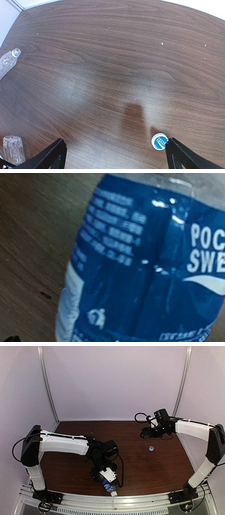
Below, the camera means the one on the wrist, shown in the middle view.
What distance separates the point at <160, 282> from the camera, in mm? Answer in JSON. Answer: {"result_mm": 63}
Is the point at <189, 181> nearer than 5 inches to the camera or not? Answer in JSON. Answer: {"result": true}
